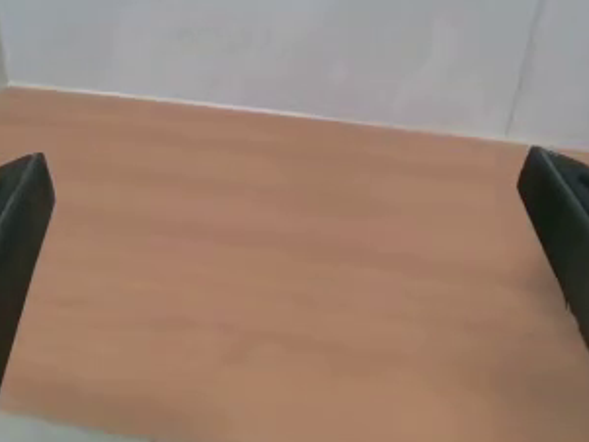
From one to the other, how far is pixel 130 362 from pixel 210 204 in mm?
262

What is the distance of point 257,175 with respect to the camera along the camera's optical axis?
0.810m

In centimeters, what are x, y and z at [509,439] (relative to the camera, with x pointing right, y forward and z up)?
(15.9, 49.4, -16.3)

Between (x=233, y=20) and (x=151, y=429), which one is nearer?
(x=151, y=429)

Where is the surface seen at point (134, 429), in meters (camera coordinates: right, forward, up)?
(-0.119, 0.465, -0.153)

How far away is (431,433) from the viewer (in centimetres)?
49.0

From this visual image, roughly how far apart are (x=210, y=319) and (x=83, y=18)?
59.1cm

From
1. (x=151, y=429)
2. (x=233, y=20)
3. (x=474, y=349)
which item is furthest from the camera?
(x=233, y=20)

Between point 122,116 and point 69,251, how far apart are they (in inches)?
13.77

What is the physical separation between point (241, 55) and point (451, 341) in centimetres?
55.1

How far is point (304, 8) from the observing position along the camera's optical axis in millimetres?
895

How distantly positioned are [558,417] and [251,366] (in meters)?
0.243

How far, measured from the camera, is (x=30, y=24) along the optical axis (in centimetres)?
94.8

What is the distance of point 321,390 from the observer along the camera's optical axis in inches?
20.21

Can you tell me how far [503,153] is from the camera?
939 millimetres

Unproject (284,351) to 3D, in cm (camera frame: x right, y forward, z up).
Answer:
(-1.0, 54.7, -11.1)

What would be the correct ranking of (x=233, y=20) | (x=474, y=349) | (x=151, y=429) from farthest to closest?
(x=233, y=20) > (x=474, y=349) > (x=151, y=429)

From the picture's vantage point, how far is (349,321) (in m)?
0.588

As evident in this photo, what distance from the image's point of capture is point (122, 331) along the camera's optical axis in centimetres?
54.5

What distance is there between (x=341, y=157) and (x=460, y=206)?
0.579 feet

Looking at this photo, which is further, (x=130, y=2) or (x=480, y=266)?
(x=130, y=2)

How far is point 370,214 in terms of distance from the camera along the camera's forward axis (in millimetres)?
755

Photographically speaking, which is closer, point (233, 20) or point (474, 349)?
point (474, 349)
